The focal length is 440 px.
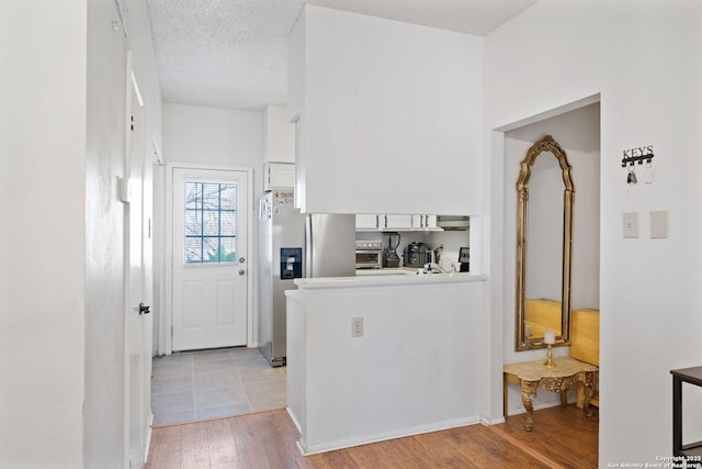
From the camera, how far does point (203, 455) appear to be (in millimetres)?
2609

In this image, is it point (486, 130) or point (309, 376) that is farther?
point (486, 130)

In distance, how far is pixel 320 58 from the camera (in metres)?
2.79

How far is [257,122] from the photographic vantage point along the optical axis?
17.3 ft

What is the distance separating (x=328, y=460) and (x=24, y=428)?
1944 mm

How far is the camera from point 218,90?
14.7 feet

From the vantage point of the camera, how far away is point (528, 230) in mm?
3232

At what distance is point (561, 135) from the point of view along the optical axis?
3.32 metres

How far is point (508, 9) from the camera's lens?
2783mm

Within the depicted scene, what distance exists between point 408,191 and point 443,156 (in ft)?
1.22

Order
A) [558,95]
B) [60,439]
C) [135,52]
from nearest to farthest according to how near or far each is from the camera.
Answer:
[60,439] → [135,52] → [558,95]

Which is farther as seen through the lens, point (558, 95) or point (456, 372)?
point (456, 372)

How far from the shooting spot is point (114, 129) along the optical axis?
1.48 meters

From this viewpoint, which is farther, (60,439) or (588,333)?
(588,333)

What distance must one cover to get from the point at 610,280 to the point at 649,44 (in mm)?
1124

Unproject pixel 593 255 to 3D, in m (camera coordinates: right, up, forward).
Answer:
(1.90, -0.16, 3.44)

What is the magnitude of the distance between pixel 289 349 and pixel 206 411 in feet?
2.71

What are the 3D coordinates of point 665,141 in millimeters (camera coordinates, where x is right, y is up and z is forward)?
(1395, 414, 1958)

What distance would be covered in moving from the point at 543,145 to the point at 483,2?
3.65ft

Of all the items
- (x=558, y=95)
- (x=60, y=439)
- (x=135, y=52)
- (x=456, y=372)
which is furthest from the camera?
(x=456, y=372)

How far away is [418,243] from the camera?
568 cm

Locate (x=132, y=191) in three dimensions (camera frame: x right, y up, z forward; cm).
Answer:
(-97, 19, 195)

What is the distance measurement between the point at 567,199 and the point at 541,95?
101 cm
